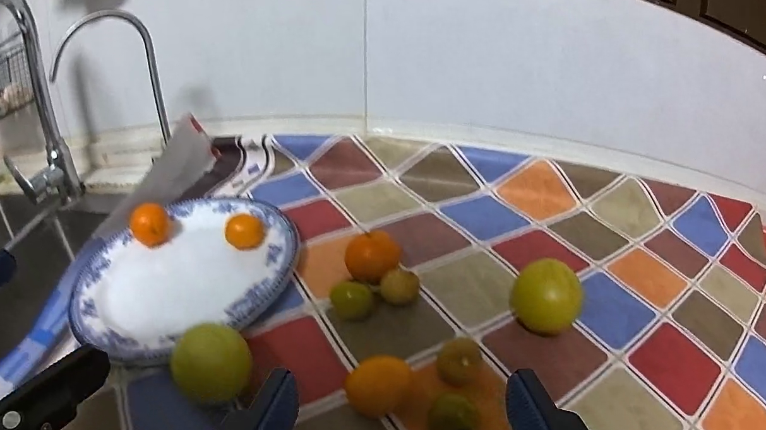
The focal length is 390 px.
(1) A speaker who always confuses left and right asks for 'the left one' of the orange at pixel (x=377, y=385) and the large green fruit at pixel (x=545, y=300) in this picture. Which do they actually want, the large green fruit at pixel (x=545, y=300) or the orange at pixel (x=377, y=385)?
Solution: The large green fruit.
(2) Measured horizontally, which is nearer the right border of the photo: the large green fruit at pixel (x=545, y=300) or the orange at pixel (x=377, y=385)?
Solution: The large green fruit.
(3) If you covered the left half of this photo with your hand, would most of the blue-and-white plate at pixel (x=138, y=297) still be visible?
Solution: No.
